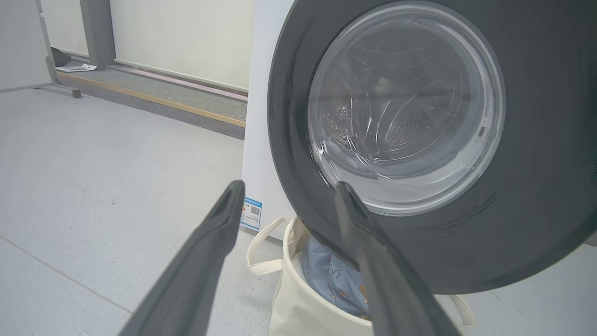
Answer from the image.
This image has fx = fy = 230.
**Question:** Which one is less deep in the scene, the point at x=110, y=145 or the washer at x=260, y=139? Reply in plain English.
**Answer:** Should be the washer at x=260, y=139.

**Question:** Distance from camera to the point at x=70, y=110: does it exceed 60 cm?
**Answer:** yes

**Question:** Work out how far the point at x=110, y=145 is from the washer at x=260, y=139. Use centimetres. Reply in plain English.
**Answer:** Roughly 85.8 cm.

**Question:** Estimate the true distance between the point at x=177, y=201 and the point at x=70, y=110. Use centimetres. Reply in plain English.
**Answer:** Straight line: 104.3 cm.

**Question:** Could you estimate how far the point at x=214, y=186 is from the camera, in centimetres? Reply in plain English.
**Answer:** 87.9 cm, roughly.

